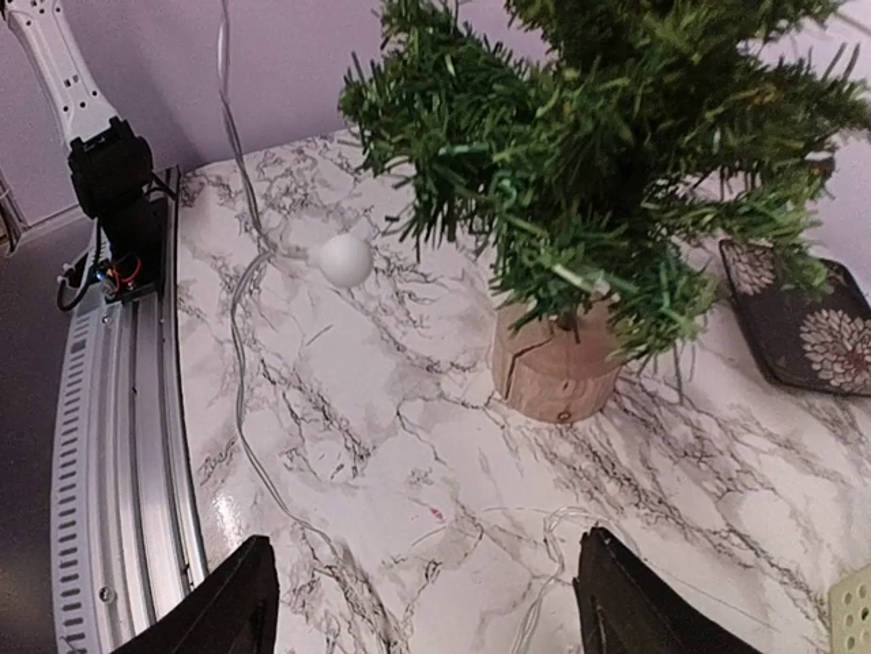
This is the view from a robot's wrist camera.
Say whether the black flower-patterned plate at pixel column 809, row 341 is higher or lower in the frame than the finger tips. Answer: Higher.
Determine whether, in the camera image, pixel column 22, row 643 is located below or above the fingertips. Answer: Below.
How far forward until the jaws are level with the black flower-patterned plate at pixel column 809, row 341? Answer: 23.0 cm.
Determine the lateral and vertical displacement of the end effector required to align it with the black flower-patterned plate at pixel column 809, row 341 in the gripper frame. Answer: Right 35.9 cm and down 7.4 cm.
